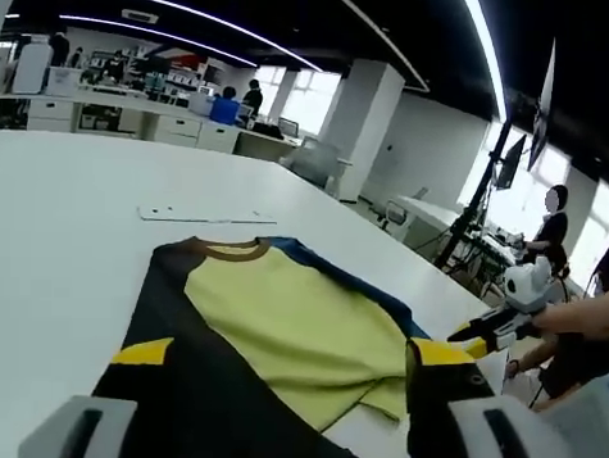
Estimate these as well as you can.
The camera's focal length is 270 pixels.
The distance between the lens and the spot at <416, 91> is 4.60 metres.
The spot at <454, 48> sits 2.55 metres from the camera.
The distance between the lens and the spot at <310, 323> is 0.32 metres.
